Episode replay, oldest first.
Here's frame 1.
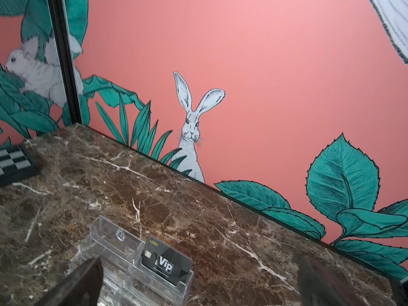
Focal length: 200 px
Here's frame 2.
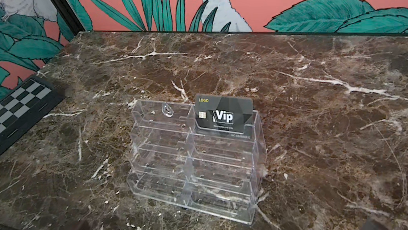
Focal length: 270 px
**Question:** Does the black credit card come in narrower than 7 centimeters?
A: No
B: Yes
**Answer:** B

